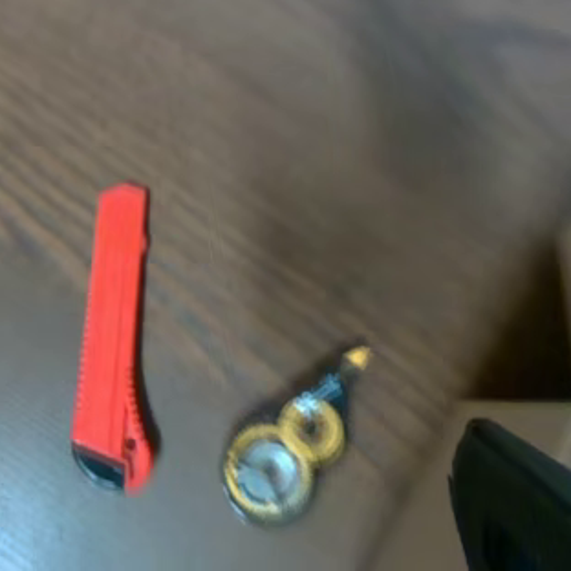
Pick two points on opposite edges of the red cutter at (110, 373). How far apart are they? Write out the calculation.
Real size ≈ 14.2 cm
Edge pixels: (107, 191), (113, 487)
Size in the image = √((113 − 107)² + (487 − 191)²) = 296 px
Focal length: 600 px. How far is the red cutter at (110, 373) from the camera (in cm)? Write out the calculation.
Distance from the camera = focal length × real size ÷ size in the image = 600 × 14.2 ÷ 296 = 28.8 cm
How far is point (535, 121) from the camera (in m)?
0.336
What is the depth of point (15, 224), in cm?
30.7
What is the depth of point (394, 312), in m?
0.307
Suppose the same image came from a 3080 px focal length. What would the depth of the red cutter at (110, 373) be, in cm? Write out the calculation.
Distance from the camera = focal length × real size ÷ size in the image = 3080 × 14.2 ÷ 296 = 147.8 cm
